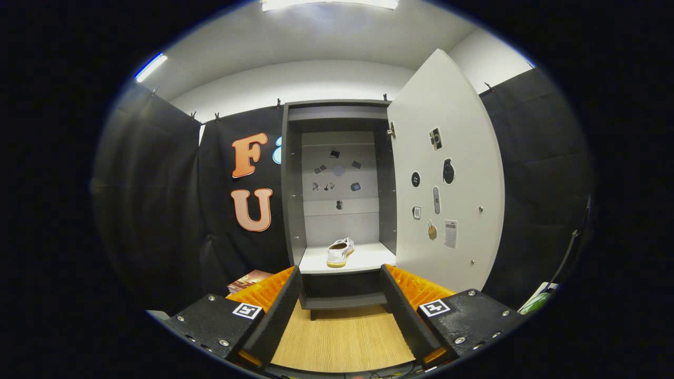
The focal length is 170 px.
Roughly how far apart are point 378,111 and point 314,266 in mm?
633

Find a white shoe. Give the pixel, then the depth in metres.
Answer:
[339, 252], 0.545 metres

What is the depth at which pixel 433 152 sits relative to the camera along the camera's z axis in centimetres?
28.9

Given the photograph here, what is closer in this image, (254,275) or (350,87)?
(254,275)

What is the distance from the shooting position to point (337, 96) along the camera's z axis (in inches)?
44.70

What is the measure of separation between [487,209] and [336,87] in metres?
1.445

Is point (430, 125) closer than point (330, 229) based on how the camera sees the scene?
Yes

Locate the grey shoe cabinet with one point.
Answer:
(292, 200)

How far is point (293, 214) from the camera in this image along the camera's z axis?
0.566 meters

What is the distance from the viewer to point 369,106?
1.616ft

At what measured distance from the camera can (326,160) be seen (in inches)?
31.56

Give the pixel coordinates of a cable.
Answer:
(570, 246)

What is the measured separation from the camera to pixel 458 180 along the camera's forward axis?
22.3 cm

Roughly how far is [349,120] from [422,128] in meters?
0.305

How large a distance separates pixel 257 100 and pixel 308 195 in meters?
1.043

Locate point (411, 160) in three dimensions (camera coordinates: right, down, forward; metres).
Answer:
(0.171, -0.100, 0.390)

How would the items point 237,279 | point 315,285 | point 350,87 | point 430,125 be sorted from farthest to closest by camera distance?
point 350,87
point 237,279
point 315,285
point 430,125

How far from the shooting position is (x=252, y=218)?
968mm

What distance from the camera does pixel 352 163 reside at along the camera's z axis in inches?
31.82

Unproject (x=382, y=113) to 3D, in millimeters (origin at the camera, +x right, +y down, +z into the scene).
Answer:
(135, -315, 498)
